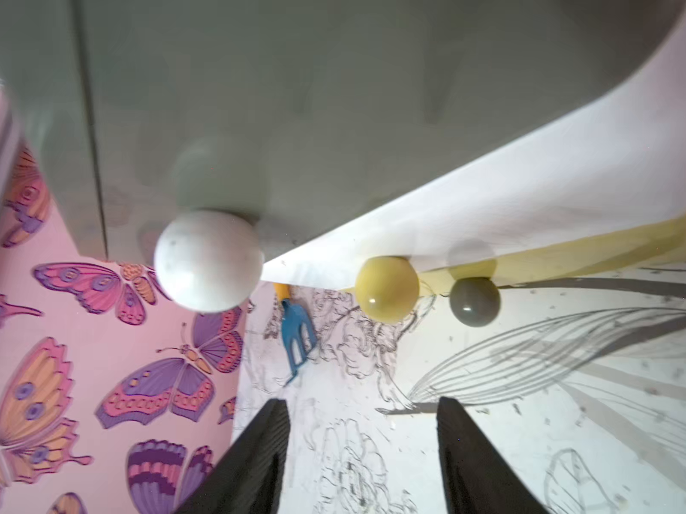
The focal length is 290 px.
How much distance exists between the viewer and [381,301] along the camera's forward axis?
11.7cm

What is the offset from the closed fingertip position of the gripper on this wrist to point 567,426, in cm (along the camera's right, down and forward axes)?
(11.5, 3.7, 5.5)

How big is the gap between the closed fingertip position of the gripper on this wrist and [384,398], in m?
0.18

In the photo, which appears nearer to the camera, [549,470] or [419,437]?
[549,470]

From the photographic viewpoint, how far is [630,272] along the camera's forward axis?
5.41 inches

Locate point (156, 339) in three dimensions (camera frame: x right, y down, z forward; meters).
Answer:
(-0.351, 0.144, 0.575)

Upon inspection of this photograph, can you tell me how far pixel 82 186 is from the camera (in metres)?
0.08

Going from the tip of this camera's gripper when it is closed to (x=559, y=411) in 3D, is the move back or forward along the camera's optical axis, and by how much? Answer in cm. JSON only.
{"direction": "forward", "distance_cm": 5.8}

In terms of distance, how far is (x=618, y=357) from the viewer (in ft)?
0.45

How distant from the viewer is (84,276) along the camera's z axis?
52.9 cm

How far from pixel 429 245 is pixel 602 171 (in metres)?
0.06

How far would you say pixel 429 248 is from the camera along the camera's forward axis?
114 millimetres

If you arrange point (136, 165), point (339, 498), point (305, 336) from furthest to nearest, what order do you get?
point (305, 336), point (339, 498), point (136, 165)

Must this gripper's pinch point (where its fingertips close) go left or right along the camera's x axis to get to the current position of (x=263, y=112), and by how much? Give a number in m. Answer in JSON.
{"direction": "left", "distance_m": 0.020}

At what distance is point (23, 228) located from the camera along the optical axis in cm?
49.6

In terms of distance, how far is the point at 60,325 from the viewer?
0.51 metres

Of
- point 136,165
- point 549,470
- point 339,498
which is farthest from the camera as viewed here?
point 339,498

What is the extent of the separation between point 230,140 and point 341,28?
0.03 metres

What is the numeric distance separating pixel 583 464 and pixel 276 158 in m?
0.20

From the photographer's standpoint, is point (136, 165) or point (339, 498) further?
point (339, 498)

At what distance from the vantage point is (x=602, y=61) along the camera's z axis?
37mm

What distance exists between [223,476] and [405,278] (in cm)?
8.3

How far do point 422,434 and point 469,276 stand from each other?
5.30 inches

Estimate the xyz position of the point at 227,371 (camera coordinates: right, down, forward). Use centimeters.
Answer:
(-24.3, 22.7, 63.6)

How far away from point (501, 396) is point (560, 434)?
3.4cm

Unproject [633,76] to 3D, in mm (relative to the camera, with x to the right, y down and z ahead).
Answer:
(41, -24, 37)

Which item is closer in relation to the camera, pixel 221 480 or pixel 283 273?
pixel 221 480
